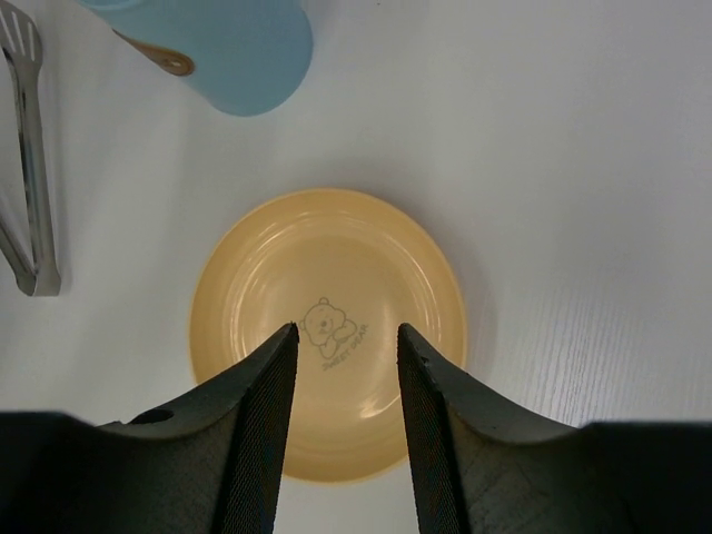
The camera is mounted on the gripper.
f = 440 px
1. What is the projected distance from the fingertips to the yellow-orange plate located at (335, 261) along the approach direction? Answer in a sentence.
Along the tool axis, the yellow-orange plate located at (335, 261) sits beyond the tool tip by 0.127 meters.
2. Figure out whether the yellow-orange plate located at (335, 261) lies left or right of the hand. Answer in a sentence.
The yellow-orange plate located at (335, 261) lies to the gripper's left.
